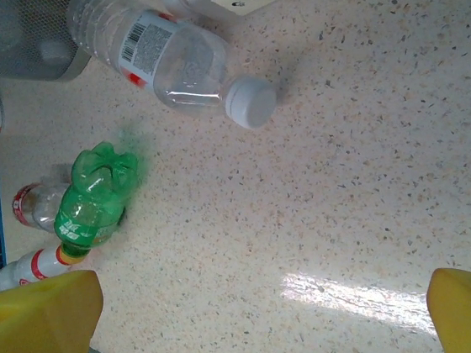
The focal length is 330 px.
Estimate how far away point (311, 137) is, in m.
0.226
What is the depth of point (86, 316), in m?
0.086
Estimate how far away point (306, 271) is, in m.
0.235
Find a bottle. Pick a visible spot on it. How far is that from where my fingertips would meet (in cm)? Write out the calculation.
Where the fingertips would meet: pixel (263, 286), depth ≈ 9.3 cm
Bottle: pixel (179, 60), depth ≈ 21.5 cm
Ahead = object depth - fingertip depth = 21.5 - 9.3 = 12.2 cm
Right of the fingertips ≈ -5.3 cm
Down from the fingertips ≈ -10.3 cm
Straight-line distance = sqrt(ahead^2 + right^2 + down^2) = sqrt(12.2^2 + (-5.3)^2 + (-10.3)^2) = 16.8 cm
